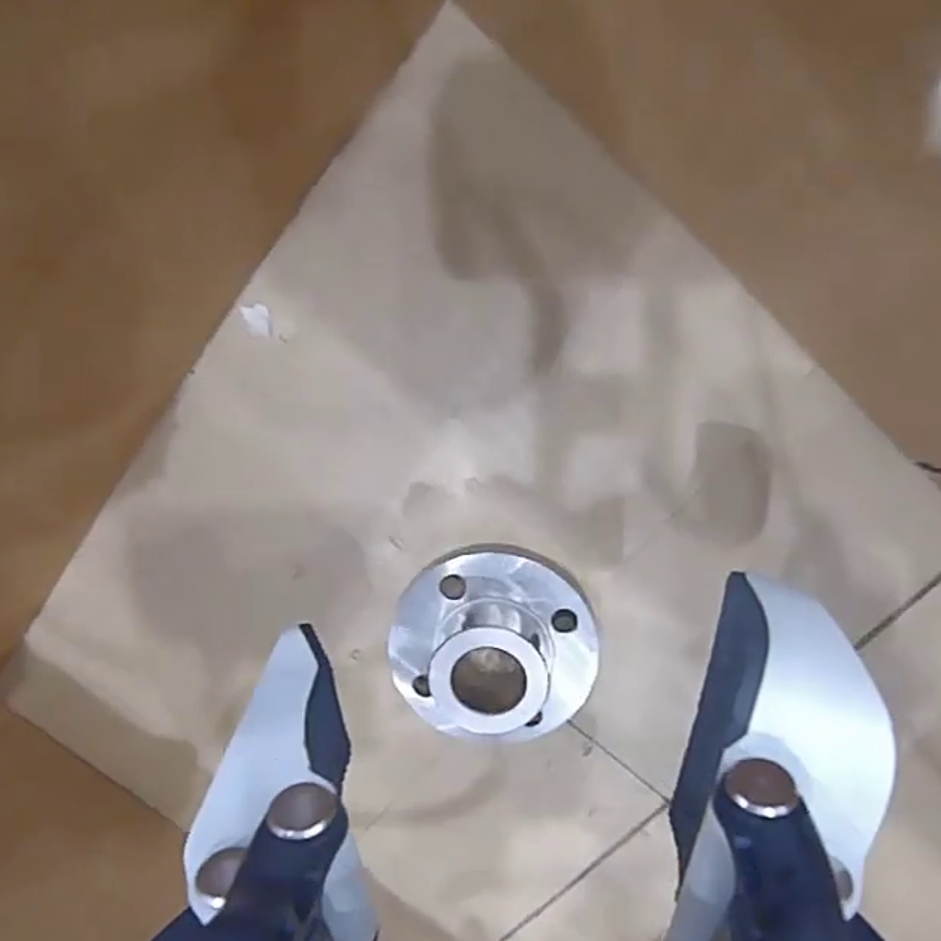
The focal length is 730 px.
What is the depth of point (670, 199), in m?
0.16
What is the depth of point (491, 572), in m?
0.19
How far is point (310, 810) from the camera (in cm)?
8.6
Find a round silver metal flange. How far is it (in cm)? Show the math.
Pixel: (494, 664)
Opposite edges: (389, 643), (597, 643)
Apparent size = 597 − 389 = 208 px
Actual size ≈ 5.6 cm
Distance = focal length × actual size / apparent size = 730 × 5.6 / 208 = 19.7 cm
